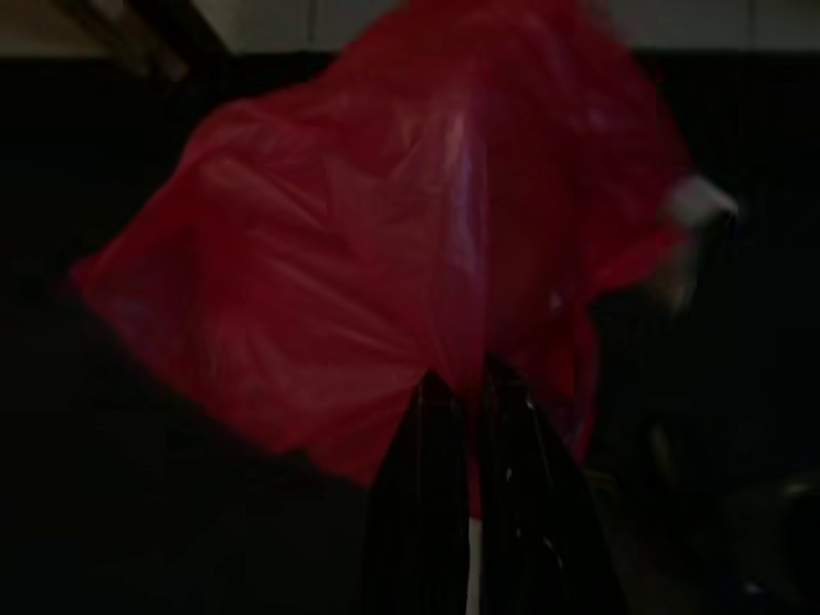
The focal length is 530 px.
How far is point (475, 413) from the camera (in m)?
0.10
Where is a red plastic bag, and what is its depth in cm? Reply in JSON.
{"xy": [374, 224], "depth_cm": 11.3}
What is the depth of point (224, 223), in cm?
14.7
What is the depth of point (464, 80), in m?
0.11
